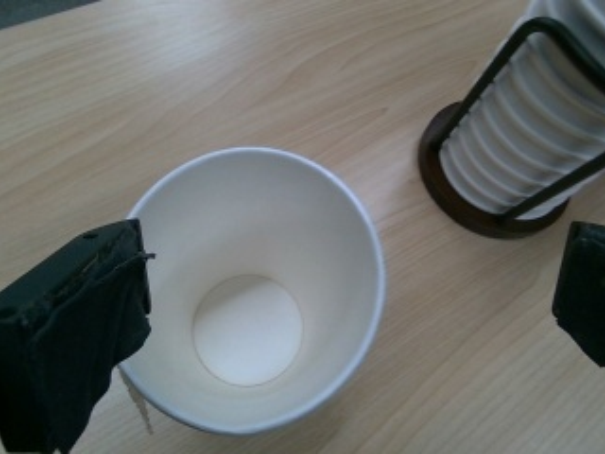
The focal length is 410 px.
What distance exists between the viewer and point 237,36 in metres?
0.313

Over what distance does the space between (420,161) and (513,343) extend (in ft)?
0.417

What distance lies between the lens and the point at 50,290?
6.2 centimetres

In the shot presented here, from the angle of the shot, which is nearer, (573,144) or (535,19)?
(535,19)

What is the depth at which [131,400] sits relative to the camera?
202 mm

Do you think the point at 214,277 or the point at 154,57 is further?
the point at 154,57

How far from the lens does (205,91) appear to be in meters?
0.287

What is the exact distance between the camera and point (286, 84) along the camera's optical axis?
0.300 m

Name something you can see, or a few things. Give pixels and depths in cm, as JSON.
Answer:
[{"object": "cup", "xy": [252, 284], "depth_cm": 23.0}]

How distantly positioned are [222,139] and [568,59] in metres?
0.195

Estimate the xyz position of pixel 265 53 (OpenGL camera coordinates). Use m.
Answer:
(-0.028, 0.131, -0.309)

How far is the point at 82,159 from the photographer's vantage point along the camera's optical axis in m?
0.253

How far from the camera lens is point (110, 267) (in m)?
0.076

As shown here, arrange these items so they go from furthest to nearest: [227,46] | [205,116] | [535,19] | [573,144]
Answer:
[227,46]
[205,116]
[573,144]
[535,19]

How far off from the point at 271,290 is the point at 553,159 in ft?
0.523

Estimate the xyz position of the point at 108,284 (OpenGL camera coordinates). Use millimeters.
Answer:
(-35, -10, -74)

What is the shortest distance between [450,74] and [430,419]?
0.837 feet

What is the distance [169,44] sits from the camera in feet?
0.988
